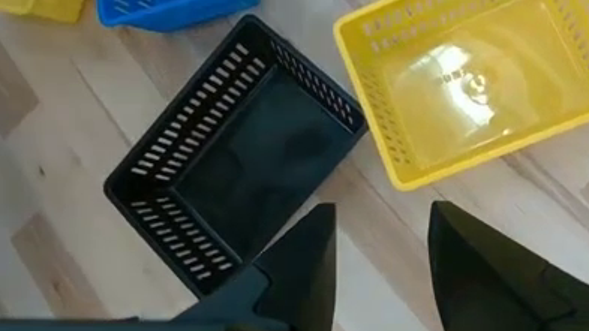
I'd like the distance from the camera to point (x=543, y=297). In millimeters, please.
About 62 millimeters from the camera.
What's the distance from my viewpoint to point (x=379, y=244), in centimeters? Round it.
That's 33 centimeters.
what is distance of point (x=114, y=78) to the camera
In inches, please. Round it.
Depth: 16 inches.
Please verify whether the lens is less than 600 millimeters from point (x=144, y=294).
Yes.
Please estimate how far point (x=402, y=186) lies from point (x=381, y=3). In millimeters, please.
The distance is about 113 millimeters.
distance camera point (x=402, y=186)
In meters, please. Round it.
0.27 meters or so.
